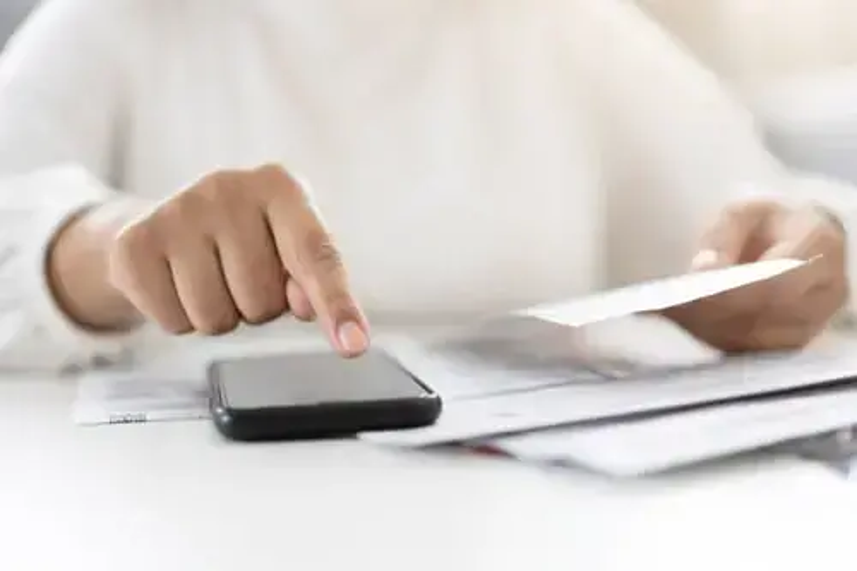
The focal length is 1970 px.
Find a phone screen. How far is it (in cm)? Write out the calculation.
Position in the image: (312, 381)
Edges: (218, 383), (419, 383)
Span in the image = 419 - 218 = 201 px
Actual span ≈ 7.2 cm
Distance = focal length * actual span / span in the image = 1970 * 7.2 / 201 = 70.6 cm
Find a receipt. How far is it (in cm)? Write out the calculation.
Position in the image: (660, 294)
Edges: (520, 314), (808, 263)
Span in the image = sqrt((808 - 520)^2 + (314 - 263)^2) = 292 px
Actual span ≈ 10.9 cm
Distance = focal length * actual span / span in the image = 1970 * 10.9 / 292 = 73.5 cm
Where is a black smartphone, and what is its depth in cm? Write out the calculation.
Position in the image: (316, 396)
Edges: (211, 396), (439, 396)
Span in the image = 439 - 211 = 228 px
Actual span ≈ 7.9 cm
Distance = focal length * actual span / span in the image = 1970 * 7.9 / 228 = 68.3 cm
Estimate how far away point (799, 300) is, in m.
0.83
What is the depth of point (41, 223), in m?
0.83
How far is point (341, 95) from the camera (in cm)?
103.4
